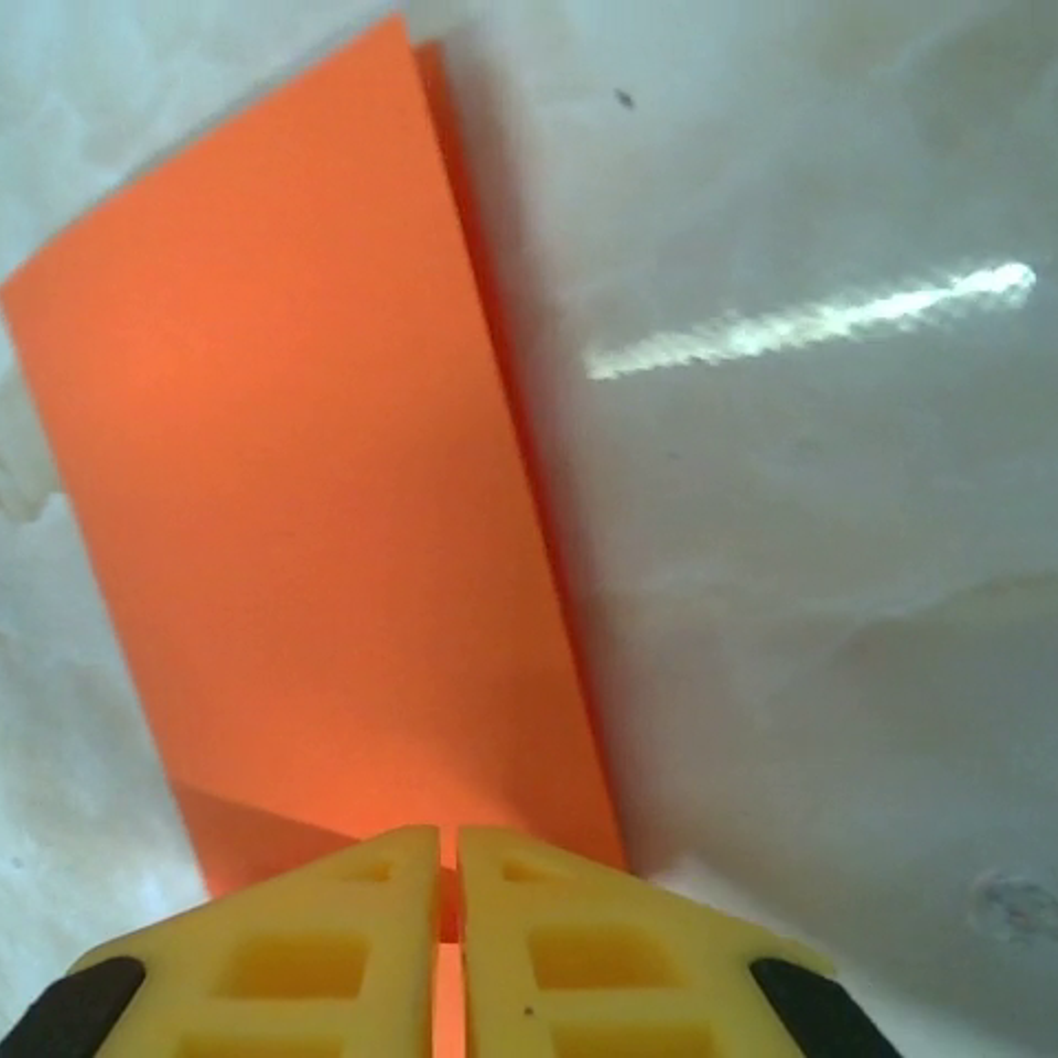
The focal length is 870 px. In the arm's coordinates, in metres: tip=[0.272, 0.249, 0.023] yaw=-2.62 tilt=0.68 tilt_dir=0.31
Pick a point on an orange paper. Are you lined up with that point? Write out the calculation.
Orange paper: at (256, 353)
Spot straight below the gripper: (527, 800)
Error right in the image ≈ -0.041 m
Error up in the image ≈ 0.050 m
Image right, in the arm's axes = (cos(yaw), sin(yaw)) = (cos(-2.62), sin(-2.62)) = (-0.867, -0.498)
Image up, in the arm's axes = (-sin(yaw), cos(yaw)) = (0.498, -0.867)
Move = error right × image right + error up × image up = -0.041 × (-0.867, -0.498) + 0.050 × (0.498, -0.867) = (0.060, -0.023) m
New position = tip + move = (0.272, 0.249) + (0.060, -0.023) = (0.332, 0.226) m
Length of the move = √(0.060² + (-0.023)²) = 0.064 m
Lined up (within 0.02 m)? 0.064 ≥ 0.02, so no
